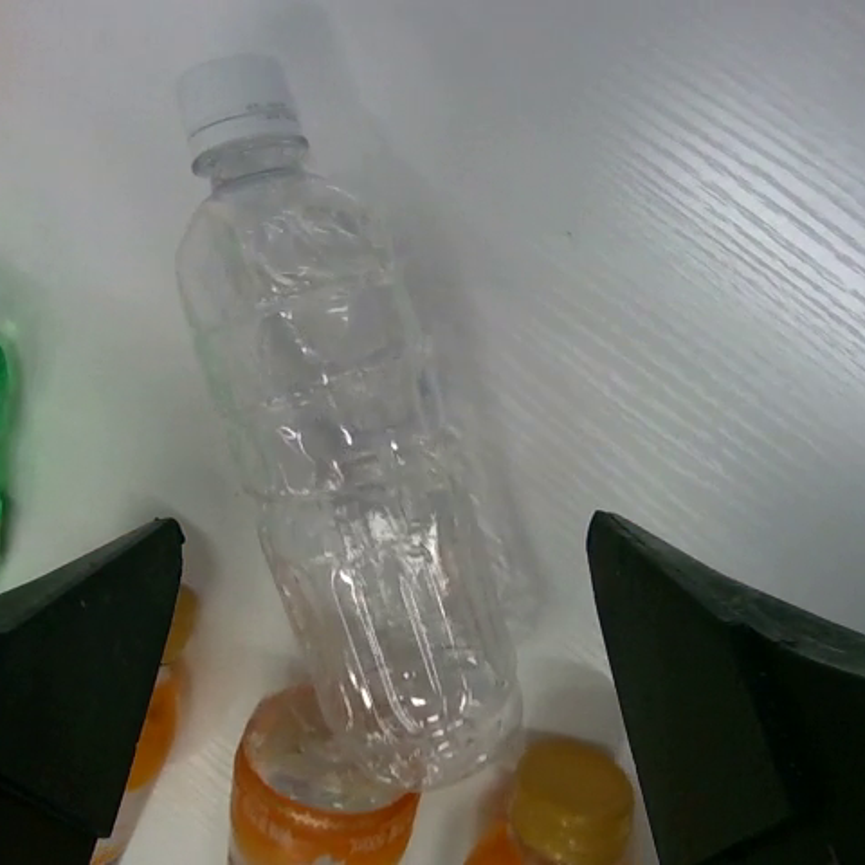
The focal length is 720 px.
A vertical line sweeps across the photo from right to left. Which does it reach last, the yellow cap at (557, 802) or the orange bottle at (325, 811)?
The orange bottle.
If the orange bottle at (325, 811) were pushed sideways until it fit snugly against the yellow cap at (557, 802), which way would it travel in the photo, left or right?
Right.
